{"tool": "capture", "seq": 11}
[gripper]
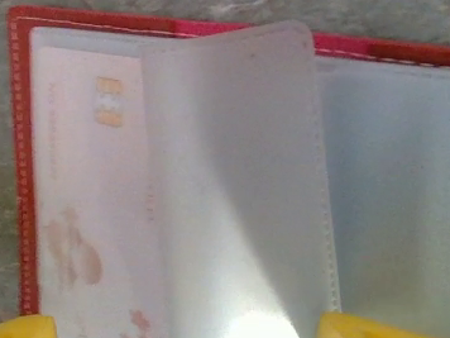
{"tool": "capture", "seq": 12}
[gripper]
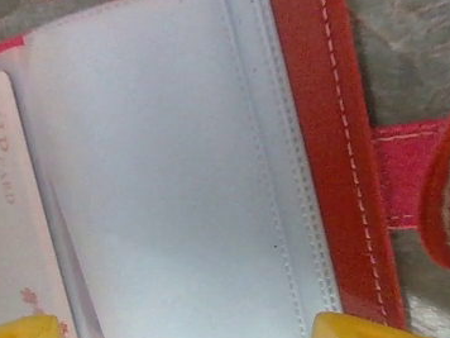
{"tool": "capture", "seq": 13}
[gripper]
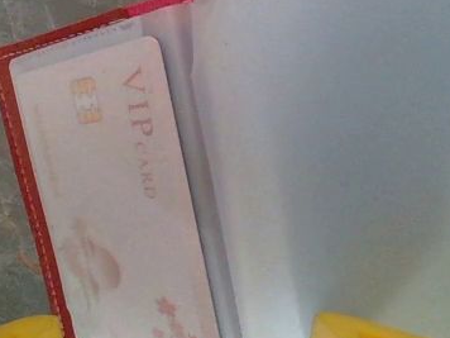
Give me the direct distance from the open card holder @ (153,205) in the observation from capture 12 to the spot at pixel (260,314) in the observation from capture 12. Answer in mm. Roughly 35mm.
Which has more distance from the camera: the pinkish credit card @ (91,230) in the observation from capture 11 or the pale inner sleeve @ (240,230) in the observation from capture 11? Probably the pinkish credit card.
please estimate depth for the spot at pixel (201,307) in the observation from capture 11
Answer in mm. 104mm from the camera.
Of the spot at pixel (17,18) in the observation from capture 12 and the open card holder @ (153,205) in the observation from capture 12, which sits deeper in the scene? It would be the spot at pixel (17,18) in the observation from capture 12.
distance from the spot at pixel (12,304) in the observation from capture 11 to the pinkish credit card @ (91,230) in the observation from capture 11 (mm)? Around 68mm, point to point.
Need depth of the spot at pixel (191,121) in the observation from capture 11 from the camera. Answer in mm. Depth: 93mm.
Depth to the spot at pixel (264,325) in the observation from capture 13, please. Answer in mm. Somewhere near 113mm.
